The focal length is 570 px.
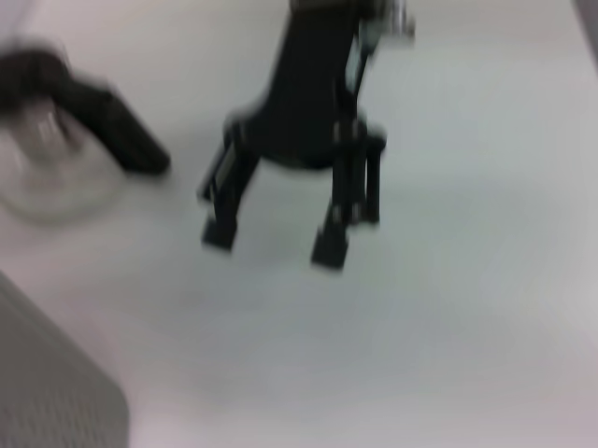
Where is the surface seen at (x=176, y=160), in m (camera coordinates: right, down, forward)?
(-0.104, -0.060, 0.508)

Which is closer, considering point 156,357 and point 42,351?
point 42,351

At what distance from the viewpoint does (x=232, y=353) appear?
393mm

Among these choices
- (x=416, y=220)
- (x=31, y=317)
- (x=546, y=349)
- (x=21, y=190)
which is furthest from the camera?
(x=21, y=190)

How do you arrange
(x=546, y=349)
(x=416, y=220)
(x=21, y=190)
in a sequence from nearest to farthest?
(x=546, y=349) < (x=416, y=220) < (x=21, y=190)

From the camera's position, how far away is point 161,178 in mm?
471

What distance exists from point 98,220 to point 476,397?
32.3 centimetres

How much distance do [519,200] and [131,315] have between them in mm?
303

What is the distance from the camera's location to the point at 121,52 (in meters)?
0.615

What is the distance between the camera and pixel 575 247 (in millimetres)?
402

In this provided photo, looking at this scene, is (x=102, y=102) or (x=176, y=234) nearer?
(x=102, y=102)

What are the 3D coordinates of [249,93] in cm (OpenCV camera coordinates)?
(-4.2, -12.8, 54.6)

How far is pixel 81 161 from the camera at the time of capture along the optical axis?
480mm

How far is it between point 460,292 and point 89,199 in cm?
31.2

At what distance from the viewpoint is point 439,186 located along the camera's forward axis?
0.450 meters

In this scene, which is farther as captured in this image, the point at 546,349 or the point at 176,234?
the point at 176,234

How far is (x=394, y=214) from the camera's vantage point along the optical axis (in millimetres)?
441

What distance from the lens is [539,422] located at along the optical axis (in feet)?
1.120

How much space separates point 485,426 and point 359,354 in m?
0.087

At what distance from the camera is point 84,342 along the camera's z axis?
0.416m

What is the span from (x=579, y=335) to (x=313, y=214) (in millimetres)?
203

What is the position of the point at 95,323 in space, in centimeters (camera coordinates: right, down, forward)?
(-14.6, 7.1, 42.3)

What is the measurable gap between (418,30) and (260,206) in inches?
9.92
